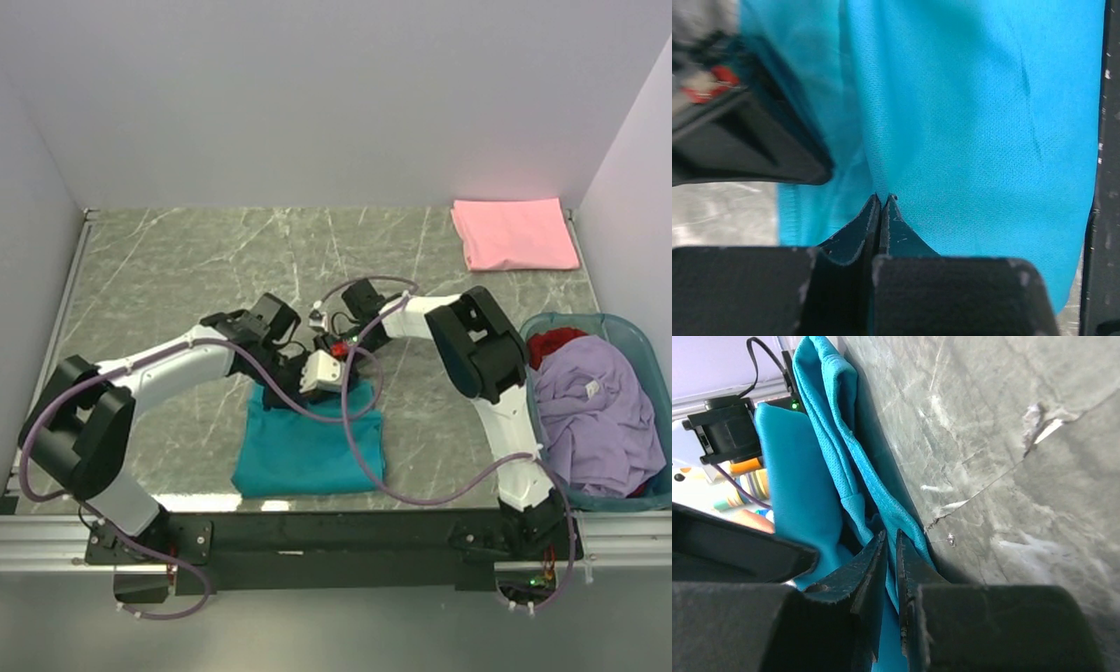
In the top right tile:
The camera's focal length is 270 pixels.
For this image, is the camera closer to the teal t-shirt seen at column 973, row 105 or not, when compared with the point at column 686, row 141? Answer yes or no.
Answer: No
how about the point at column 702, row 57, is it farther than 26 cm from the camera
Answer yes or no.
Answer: No
